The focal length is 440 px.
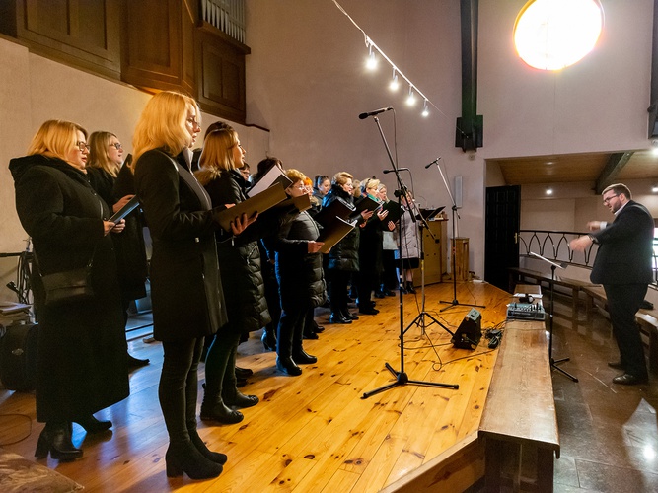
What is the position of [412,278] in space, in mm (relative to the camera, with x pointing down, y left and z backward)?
(426, -1119, -5774)

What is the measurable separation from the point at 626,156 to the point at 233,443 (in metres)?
7.23

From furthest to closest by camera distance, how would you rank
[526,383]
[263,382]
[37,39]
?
1. [37,39]
2. [263,382]
3. [526,383]

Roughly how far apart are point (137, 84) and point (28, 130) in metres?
1.47

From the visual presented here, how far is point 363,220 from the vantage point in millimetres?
3432

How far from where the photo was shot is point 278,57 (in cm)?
708

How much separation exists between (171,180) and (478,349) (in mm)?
2491

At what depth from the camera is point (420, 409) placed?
211 cm

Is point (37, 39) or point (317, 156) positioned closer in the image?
point (37, 39)

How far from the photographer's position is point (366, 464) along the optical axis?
1.63 metres

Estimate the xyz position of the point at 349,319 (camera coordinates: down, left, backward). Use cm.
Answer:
(66, -19, -393)

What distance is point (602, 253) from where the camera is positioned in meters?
3.05

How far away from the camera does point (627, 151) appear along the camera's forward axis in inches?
231

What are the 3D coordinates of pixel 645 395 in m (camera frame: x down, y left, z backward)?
(0.99, -2.10, -2.84)

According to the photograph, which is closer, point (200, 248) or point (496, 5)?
point (200, 248)

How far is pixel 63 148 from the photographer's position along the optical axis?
1.68 m

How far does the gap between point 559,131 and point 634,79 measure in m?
1.08

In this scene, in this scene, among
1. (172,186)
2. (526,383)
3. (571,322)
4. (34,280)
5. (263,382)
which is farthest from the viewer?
(571,322)

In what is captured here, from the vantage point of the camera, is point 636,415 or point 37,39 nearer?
point 636,415

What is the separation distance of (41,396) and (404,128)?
19.9 ft

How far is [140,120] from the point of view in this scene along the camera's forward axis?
1.48 metres

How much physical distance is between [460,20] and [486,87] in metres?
1.07

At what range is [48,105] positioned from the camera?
3899mm
